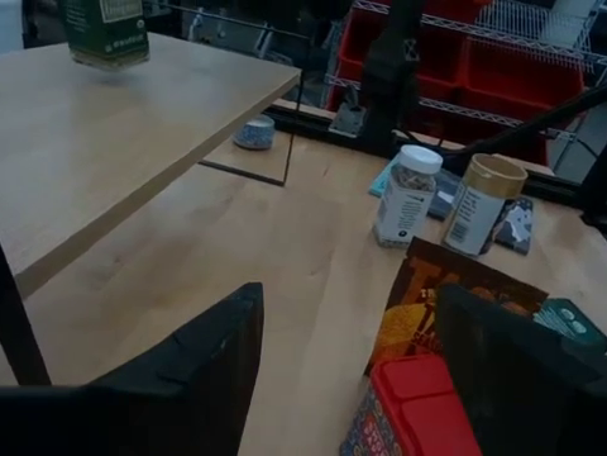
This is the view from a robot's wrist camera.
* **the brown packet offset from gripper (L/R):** 2.4 inches right
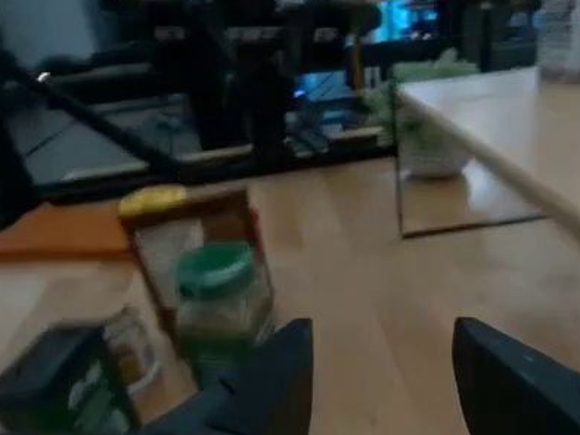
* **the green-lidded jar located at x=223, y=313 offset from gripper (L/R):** 2.8 inches left
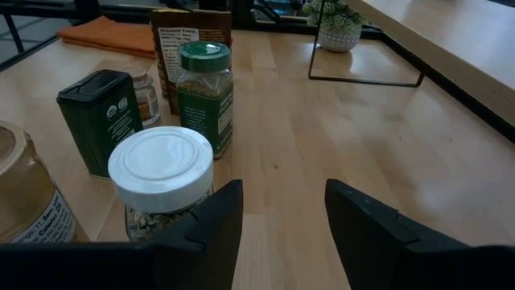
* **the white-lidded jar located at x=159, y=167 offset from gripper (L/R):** 2.1 inches left
